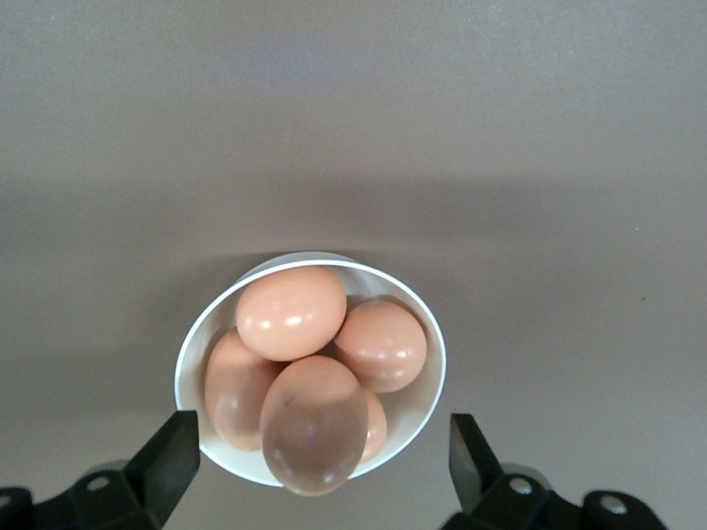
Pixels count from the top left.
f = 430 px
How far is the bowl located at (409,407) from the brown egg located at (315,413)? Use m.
Roughly 0.069 meters.
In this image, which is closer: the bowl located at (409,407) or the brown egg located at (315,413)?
The brown egg.
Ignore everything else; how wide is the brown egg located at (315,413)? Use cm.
Roughly 4.1 centimeters.
